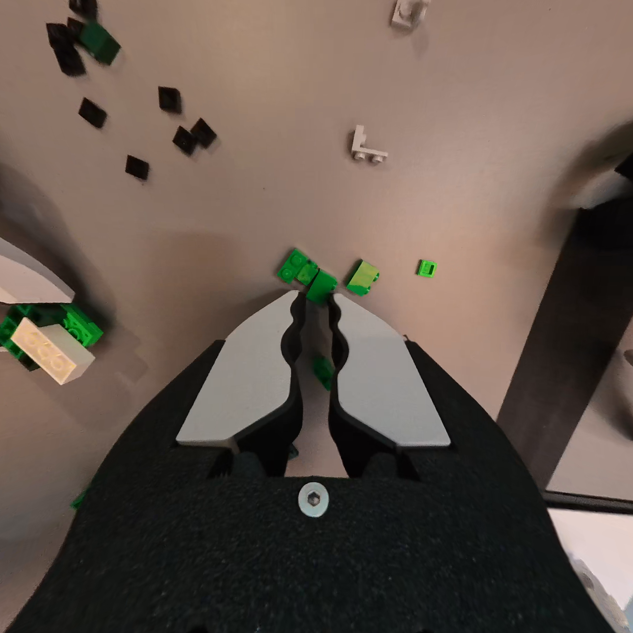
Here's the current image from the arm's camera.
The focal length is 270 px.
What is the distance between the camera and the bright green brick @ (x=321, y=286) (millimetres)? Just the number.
138
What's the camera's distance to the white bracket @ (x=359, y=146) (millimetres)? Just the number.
116
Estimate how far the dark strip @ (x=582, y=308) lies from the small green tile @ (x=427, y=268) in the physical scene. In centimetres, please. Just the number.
8.6
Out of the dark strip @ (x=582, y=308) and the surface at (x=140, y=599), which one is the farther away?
dark strip @ (x=582, y=308)
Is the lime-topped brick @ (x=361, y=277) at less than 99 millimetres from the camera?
no
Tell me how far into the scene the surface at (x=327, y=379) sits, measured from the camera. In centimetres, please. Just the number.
14.9
